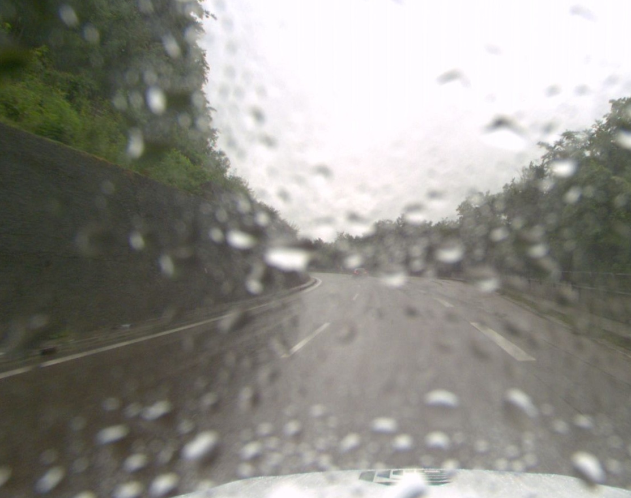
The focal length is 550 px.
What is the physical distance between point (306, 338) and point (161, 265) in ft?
30.1

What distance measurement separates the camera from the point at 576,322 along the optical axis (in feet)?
40.9

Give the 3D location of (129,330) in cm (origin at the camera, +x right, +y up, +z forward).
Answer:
(-455, -208, 1477)

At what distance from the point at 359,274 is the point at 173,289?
54.1 metres

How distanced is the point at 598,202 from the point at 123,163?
71.6 ft

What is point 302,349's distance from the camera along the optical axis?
1027cm

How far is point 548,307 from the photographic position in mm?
16579

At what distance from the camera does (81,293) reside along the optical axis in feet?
47.7

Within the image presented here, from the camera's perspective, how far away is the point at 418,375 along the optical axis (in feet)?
23.8

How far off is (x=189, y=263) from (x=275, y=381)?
51.6 ft

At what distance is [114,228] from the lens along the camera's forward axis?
17.3 meters

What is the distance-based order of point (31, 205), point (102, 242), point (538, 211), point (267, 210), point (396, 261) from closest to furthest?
point (31, 205) < point (102, 242) < point (267, 210) < point (538, 211) < point (396, 261)

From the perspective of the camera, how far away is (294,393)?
6630mm

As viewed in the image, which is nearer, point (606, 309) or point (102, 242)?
point (606, 309)

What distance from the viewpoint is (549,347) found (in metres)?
9.03

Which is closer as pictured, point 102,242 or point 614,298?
point 614,298

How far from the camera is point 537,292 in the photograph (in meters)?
22.3

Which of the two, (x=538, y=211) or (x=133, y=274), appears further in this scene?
(x=538, y=211)

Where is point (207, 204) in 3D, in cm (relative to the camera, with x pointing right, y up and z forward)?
(-487, 204, 2718)

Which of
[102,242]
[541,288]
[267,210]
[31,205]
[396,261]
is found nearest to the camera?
[31,205]

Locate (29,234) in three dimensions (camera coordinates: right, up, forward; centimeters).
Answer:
(-618, 29, 1333)

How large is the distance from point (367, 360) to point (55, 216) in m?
9.51

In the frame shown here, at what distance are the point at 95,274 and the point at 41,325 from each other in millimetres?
2967
